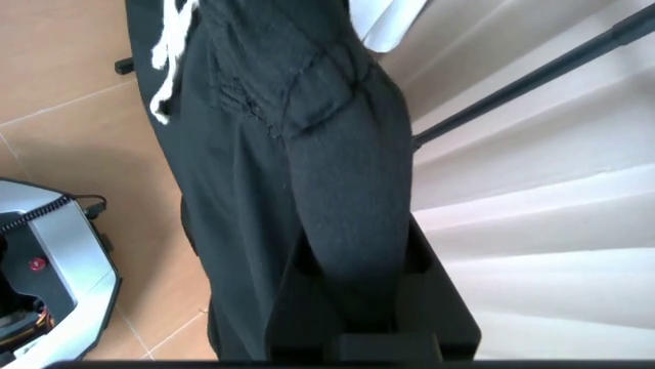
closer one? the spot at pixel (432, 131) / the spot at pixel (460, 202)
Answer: The spot at pixel (432, 131)
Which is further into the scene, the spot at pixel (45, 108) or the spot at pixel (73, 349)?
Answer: The spot at pixel (45, 108)
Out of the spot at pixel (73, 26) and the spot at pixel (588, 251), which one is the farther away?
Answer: The spot at pixel (73, 26)
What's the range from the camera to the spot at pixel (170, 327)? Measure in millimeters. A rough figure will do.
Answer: 1047 millimeters
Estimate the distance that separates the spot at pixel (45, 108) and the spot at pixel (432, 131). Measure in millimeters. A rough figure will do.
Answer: 1189 millimeters
